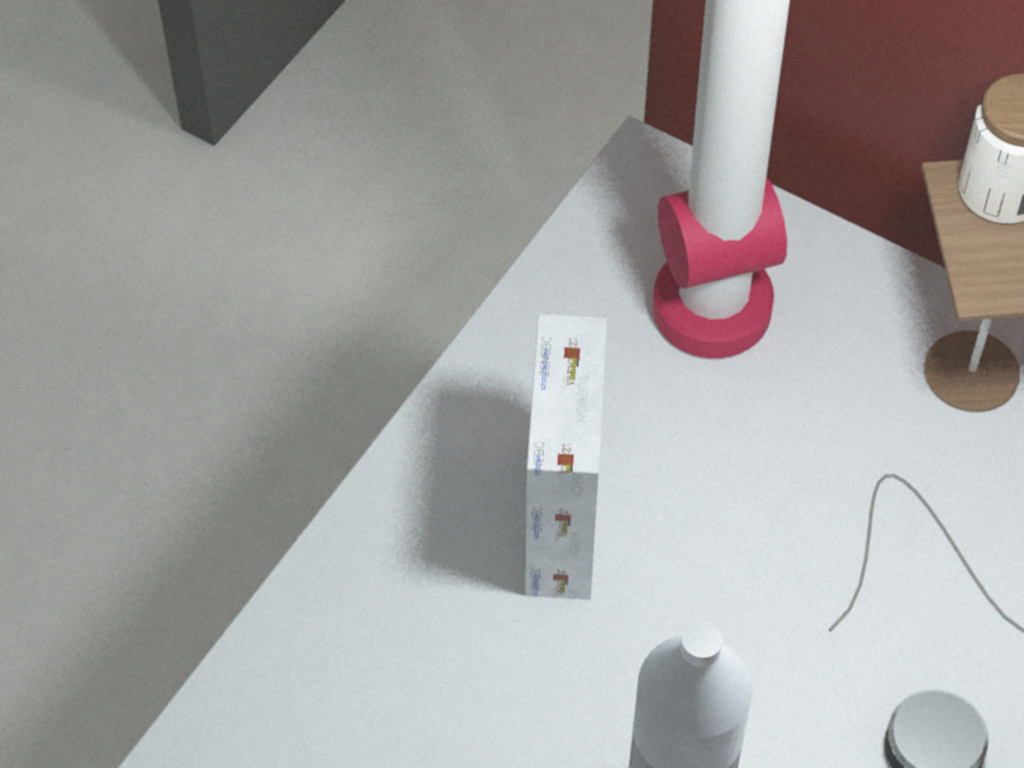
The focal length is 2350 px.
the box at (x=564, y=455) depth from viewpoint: 6.3 ft.
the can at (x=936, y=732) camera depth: 6.5 ft.
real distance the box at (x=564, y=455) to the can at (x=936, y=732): 1.3 ft.
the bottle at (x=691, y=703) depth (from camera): 5.8 ft.
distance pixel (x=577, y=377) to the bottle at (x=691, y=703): 1.1 ft.
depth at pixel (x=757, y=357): 7.3 ft.
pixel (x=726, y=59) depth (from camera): 6.3 ft.
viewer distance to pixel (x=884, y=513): 7.0 ft.
